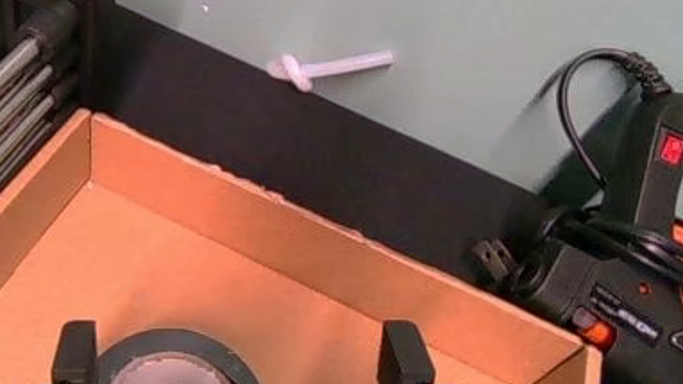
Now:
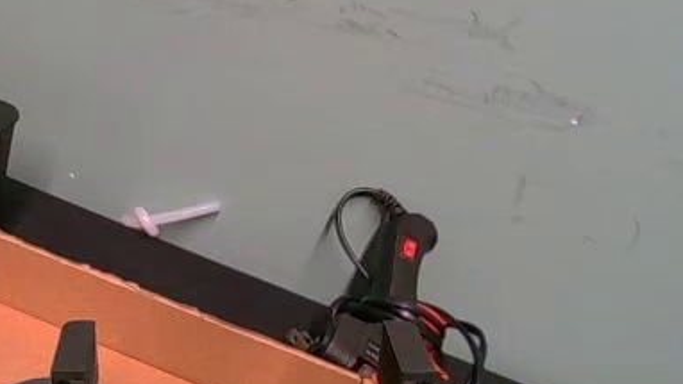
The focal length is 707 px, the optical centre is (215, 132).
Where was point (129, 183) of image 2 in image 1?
[275, 23]
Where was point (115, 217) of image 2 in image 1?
[257, 62]
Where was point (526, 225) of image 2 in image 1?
out of view
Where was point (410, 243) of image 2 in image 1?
[675, 143]
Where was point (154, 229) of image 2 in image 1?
[306, 83]
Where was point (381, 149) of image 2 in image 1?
out of view
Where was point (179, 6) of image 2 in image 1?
out of view
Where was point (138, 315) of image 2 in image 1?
[282, 229]
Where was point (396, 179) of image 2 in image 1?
[660, 41]
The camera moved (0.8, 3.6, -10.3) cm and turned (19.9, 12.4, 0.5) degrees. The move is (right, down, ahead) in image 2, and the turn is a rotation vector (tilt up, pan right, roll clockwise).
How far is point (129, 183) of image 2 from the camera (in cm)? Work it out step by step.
Match in image 1: (275, 23)
Lens distortion: small
Corrected for the turn = (275, 23) rotated by (-19.9, -12.4, -0.5) degrees = (120, 272)
Disparity in y = 272 − 183 = 89 px
Pixels from centre = 272 − 132 = 140 px
Depth = (focal length × move down − pixels from centre × move ahead) / disparity = (707 × 3.6 − 140 × (-10.3)) / 89 = (2545.2 − (-1442)) / 89 = 3987.2 / 89 = 44.8 cm
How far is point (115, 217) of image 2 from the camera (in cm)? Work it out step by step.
Match in image 1: (257, 62)
Lens distortion: small
Corrected for the turn = (257, 62) rotated by (-19.9, -12.4, -0.5) degrees = (101, 313)
Disparity in y = 313 − 217 = 96 px
Pixels from centre = 313 − 132 = 181 px
Depth = (focal length × move down − pixels from centre × move ahead) / disparity = (707 × 3.6 − 181 × (-10.3)) / 96 = (2545.2 − (-1864.3)) / 96 = 4409.5 / 96 = 45.9 cm
